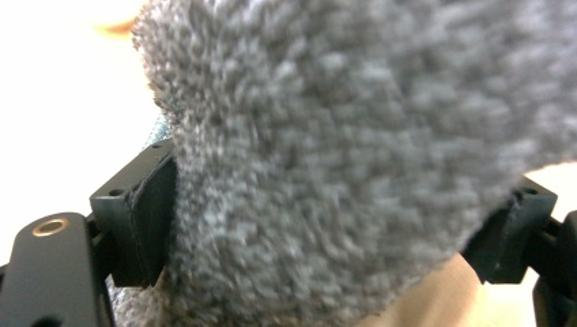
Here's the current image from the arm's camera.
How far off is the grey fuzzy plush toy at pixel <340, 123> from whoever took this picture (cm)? 5 centimetres.
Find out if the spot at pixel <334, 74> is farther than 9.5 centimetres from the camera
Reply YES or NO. NO.
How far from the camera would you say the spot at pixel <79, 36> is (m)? 0.16 metres.
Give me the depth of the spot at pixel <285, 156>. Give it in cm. 6 centimetres.
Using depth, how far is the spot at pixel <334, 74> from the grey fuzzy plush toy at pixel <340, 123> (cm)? 1 centimetre.
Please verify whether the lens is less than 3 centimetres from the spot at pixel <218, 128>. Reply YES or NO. NO.
